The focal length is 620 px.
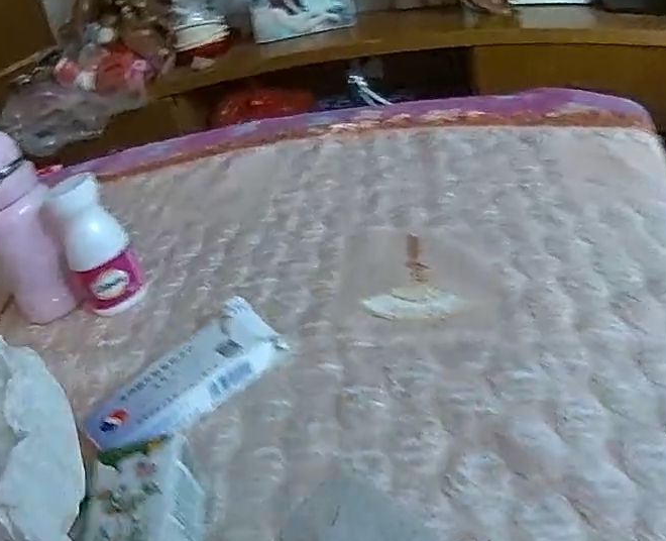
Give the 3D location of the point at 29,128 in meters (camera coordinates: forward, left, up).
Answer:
(1.498, 0.793, 0.424)

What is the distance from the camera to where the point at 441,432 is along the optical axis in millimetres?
291

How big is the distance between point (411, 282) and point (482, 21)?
1.16 metres

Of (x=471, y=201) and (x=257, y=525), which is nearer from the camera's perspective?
(x=257, y=525)

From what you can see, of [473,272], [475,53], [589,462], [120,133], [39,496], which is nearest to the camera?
[39,496]

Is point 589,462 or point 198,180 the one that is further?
point 198,180

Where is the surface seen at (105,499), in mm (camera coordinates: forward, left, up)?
(252, 104, -96)

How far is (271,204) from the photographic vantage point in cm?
56.2

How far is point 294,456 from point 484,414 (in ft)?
0.32

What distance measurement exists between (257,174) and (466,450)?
42.1 cm

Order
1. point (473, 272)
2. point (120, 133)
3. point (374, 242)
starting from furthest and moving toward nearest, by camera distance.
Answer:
point (120, 133), point (374, 242), point (473, 272)

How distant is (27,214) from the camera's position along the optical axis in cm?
44.7

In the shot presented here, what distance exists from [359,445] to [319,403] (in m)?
0.04

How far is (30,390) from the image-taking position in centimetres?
15.6

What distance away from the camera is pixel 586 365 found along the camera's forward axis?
0.31 meters

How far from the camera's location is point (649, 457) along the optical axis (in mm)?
249

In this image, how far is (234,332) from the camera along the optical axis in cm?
36.5

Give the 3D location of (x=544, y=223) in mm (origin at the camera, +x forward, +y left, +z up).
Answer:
(440, -152, 40)

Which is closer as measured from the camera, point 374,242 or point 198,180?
point 374,242

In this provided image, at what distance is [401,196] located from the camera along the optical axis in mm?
519

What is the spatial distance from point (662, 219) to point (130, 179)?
58.3cm

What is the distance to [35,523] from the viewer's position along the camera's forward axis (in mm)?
144

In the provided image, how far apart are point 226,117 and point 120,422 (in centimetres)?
131.1
